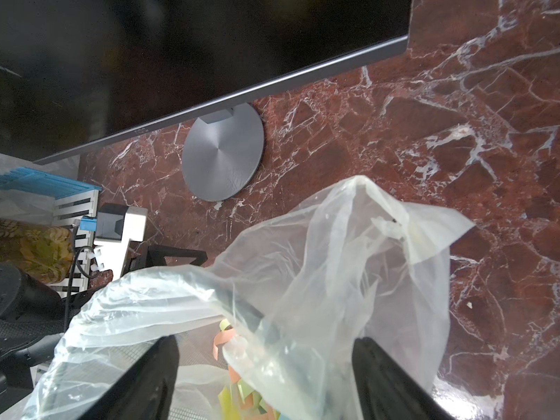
**Between the surface at column 274, row 174 and the surface at column 488, row 250, which is nearer the lens?
1. the surface at column 274, row 174
2. the surface at column 488, row 250**
2

**What's the spatial distance between the surface at column 274, row 174 and the surface at column 523, row 327?
1. 2.303 m
2. 1.233 m
3. 0.660 m
4. 0.353 m**
4

**Where along the depth axis is the surface at column 489, row 261, counting from the camera?
1. 2.651 m
2. 0.606 m
3. 0.290 m
4. 1.267 m**
3

**Which one is closer to the lens, the surface at column 523, row 327 or the surface at column 214, row 203, in this image?
1. the surface at column 523, row 327
2. the surface at column 214, row 203**
1

